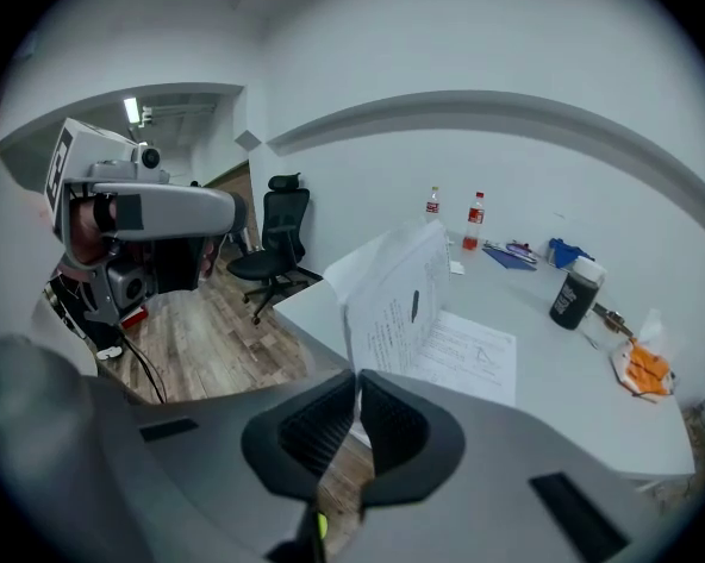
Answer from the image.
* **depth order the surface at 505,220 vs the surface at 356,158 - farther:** surface at 356,158
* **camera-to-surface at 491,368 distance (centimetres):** 21.4
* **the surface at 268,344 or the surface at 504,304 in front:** surface at 504,304
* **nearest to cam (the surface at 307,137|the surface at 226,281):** surface at 307,137
